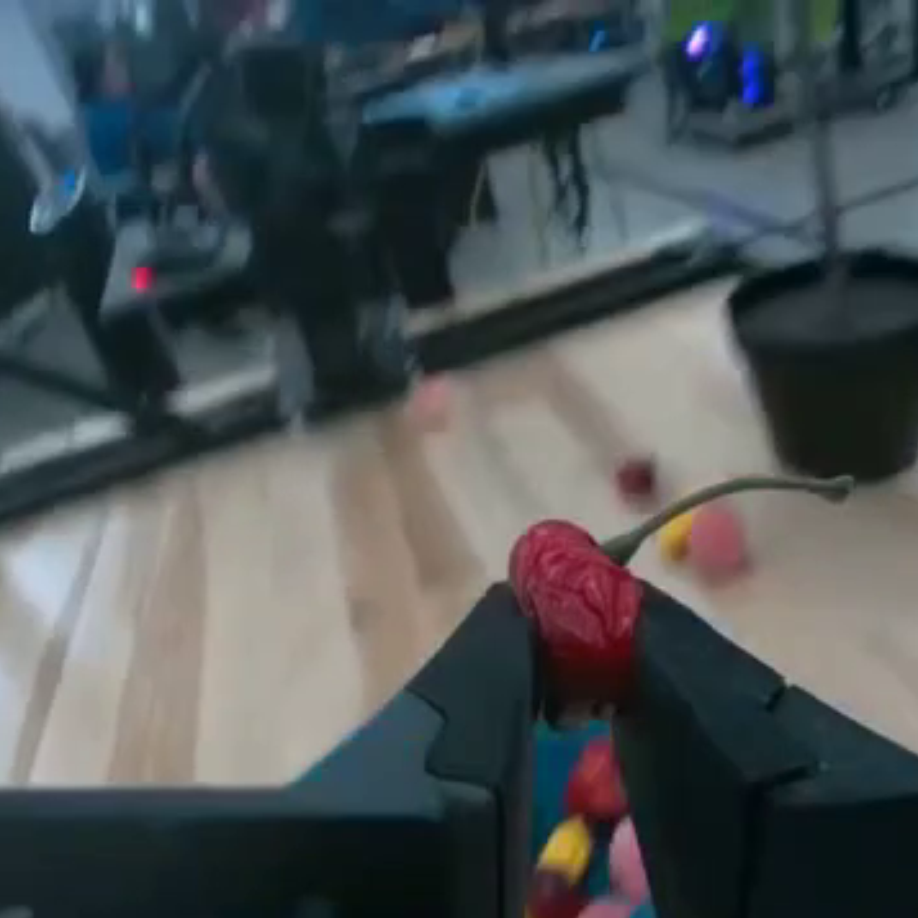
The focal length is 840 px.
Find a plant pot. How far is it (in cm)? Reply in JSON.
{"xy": [842, 356], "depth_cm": 41.3}
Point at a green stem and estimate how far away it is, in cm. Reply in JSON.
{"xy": [831, 489], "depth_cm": 46.6}
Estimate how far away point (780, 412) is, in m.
0.460
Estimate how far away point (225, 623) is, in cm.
50.5
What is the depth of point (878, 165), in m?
3.553
